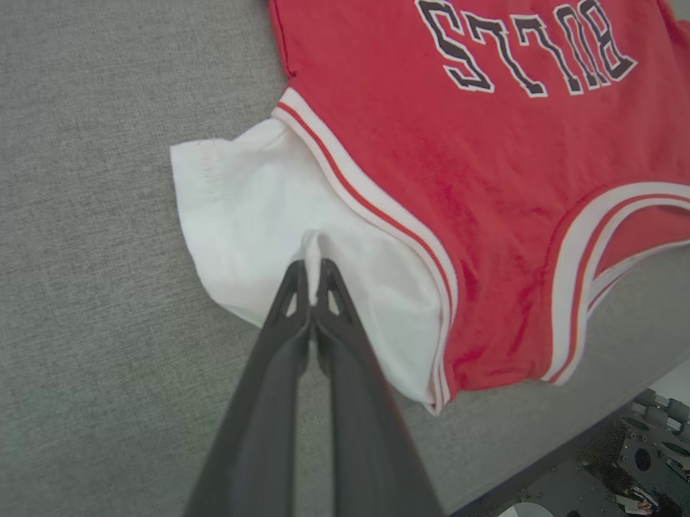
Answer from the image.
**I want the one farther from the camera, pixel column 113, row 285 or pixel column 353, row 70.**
Pixel column 353, row 70.

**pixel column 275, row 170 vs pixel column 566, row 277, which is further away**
Pixel column 566, row 277.

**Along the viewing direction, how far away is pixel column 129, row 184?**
0.128 metres.

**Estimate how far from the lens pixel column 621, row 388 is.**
0.203 metres.

